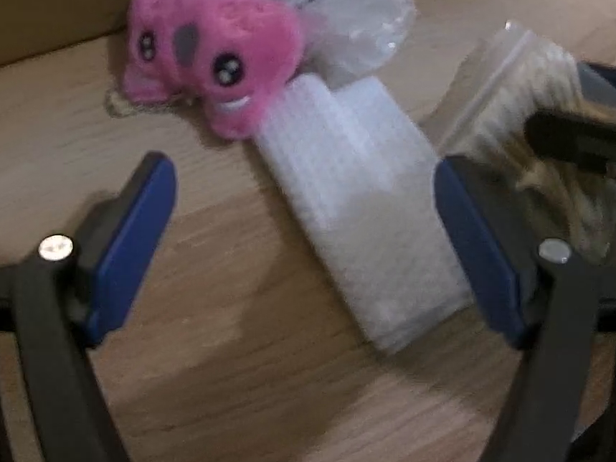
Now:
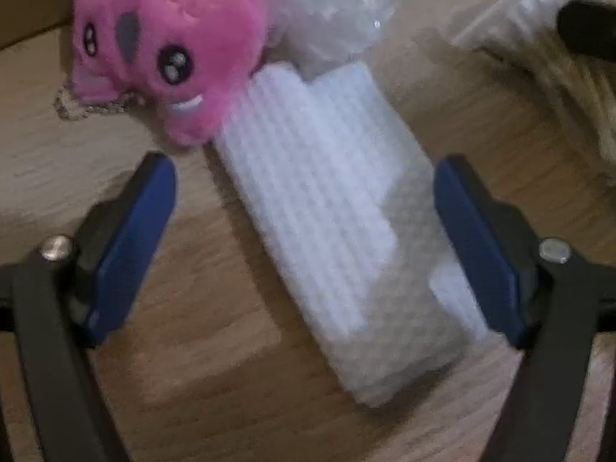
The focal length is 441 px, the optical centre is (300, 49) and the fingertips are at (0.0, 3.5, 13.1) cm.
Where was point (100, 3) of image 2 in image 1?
[158, 15]
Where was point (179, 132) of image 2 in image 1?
[226, 127]
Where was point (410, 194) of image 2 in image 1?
[423, 184]
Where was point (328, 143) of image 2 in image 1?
[352, 138]
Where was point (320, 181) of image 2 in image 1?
[346, 169]
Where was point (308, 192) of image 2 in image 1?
[336, 177]
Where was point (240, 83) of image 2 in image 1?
[279, 88]
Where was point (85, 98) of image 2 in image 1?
[136, 98]
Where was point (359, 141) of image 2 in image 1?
[377, 140]
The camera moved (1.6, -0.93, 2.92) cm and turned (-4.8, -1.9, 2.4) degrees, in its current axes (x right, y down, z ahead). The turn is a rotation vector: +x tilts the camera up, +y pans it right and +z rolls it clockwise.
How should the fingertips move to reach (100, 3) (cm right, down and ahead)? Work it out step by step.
In image 1: (158, 15)
Lens distortion: too large to triangulate
Depth by eye ≈ 13.1 cm
Right of the camera ≈ -6.4 cm
Down from the camera ≈ -1.5 cm
From the fingertips = (right, down, depth) − fingertips = (-6.4, -1.5, 13.1) − (0.0, 3.5, 13.1) = (-6.4, -5.0, 0.0) cm
Between the fingers? no
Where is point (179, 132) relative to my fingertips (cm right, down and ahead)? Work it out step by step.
In image 1: (226, 127)
Lens distortion: small
Corrected for the turn = (226, 127) rotated by (4.8, 1.9, -2.4) degrees = (244, 92)
Parallax in x = 244 − 179 = 65 px
Pixels from centre = 244 − 300 = -56 px
Depth = (focal length × move right − pixels from centre × move ahead) ÷ parallax = (441 × 1.6 − (-56) × 2.92) ÷ 65 = (705.6 − (-163.52)) ÷ 65 = 869.12 ÷ 65 = 13.4 cm
Right of the camera = (x − centre x) × depth ÷ focal length = (179 − 300) × 13.4 ÷ 441 = -3.7 cm
Down from the camera = (y − centre y) × depth ÷ focal length = (132 − 49) × 13.4 ÷ 441 = 2.5 cm
From the fingertips = (right, down, depth) − fingertips = (-3.7, 2.5, 13.4) − (0.0, 3.5, 13.1) = (-3.7, -1.0, 0.3) cm
Between the fingers? maybe
